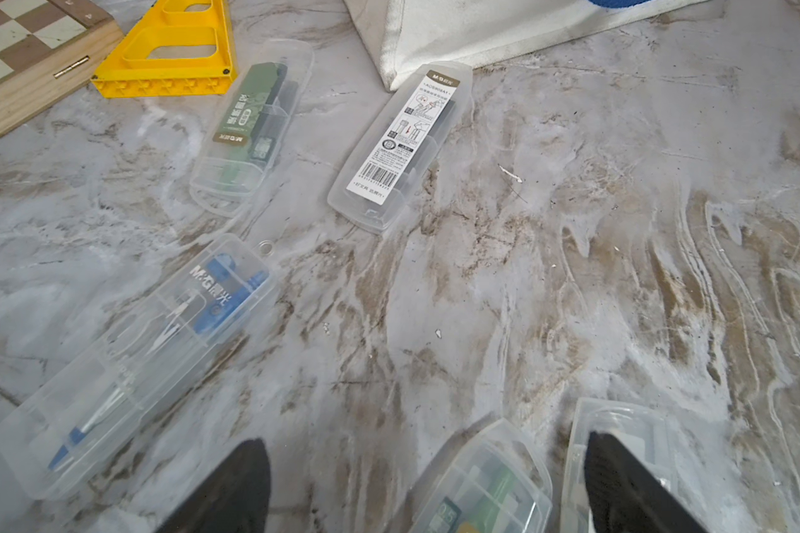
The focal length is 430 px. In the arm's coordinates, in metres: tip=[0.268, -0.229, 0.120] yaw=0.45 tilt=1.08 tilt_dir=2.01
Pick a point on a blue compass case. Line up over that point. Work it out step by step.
Blue compass case: at (141, 361)
Going straight down, the gripper lands at: (426, 495)
Offset right in the picture ≈ -0.137 m
Offset up in the picture ≈ 0.050 m
Picture right, in the arm's axes = (cos(yaw), sin(yaw)) = (cos(0.45), sin(0.45)) = (0.900, 0.435)
Picture up, in the arm's axes = (-sin(yaw), cos(yaw)) = (-0.435, 0.900)
Move = offset right × picture right + offset up × picture up = -0.137 × (0.900, 0.435) + 0.050 × (-0.435, 0.900) = (-0.145, -0.015) m
Target = tip + move = (0.268, -0.229) + (-0.145, -0.015) = (0.123, -0.244) m
Distance to move = √((-0.145)² + (-0.015)²) = 0.146 m
Lined up to begin with (within 0.02 m)? 0.146 ≥ 0.02, so no
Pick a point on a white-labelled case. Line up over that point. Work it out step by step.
White-labelled case: at (400, 144)
Going straight down, the gripper lands at: (426, 495)
Offset right in the picture ≈ -0.018 m
Offset up in the picture ≈ 0.171 m
Picture right, in the arm's axes = (cos(yaw), sin(yaw)) = (cos(0.45), sin(0.45)) = (0.900, 0.435)
Picture up, in the arm's axes = (-sin(yaw), cos(yaw)) = (-0.435, 0.900)
Move = offset right × picture right + offset up × picture up = -0.018 × (0.900, 0.435) + 0.171 × (-0.435, 0.900) = (-0.091, 0.146) m
Target = tip + move = (0.268, -0.229) + (-0.091, 0.146) = (0.177, -0.083) m
Distance to move = √((-0.091)² + 0.146²) = 0.172 m
Lined up to begin with (within 0.02 m)? 0.172 ≥ 0.02, so no
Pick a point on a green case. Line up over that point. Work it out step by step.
Green case: at (253, 125)
Going straight down, the gripper lands at: (426, 495)
Offset right in the picture ≈ -0.111 m
Offset up in the picture ≈ 0.185 m
Picture right, in the arm's axes = (cos(yaw), sin(yaw)) = (cos(0.45), sin(0.45)) = (0.900, 0.435)
Picture up, in the arm's axes = (-sin(yaw), cos(yaw)) = (-0.435, 0.900)
Move = offset right × picture right + offset up × picture up = -0.111 × (0.900, 0.435) + 0.185 × (-0.435, 0.900) = (-0.180, 0.118) m
Target = tip + move = (0.268, -0.229) + (-0.180, 0.118) = (0.088, -0.111) m
Distance to move = √((-0.180)² + 0.118²) = 0.215 m
Lined up to begin with (within 0.02 m)? 0.215 ≥ 0.02, so no
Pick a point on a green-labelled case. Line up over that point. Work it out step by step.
Green-labelled case: at (478, 506)
Going straight down, the gripper lands at: (426, 495)
Offset right in the picture ≈ 0.021 m
Offset up in the picture ≈ -0.005 m
Picture right, in the arm's axes = (cos(yaw), sin(yaw)) = (cos(0.45), sin(0.45)) = (0.900, 0.435)
Picture up, in the arm's axes = (-sin(yaw), cos(yaw)) = (-0.435, 0.900)
Move = offset right × picture right + offset up × picture up = 0.021 × (0.900, 0.435) + (-0.005) × (-0.435, 0.900) = (0.021, 0.005) m
Target = tip + move = (0.268, -0.229) + (0.021, 0.005) = (0.289, -0.224) m
Distance to move = √(0.021² + 0.005²) = 0.022 m
Lined up to begin with (within 0.02 m)? 0.022 ≥ 0.02, so no
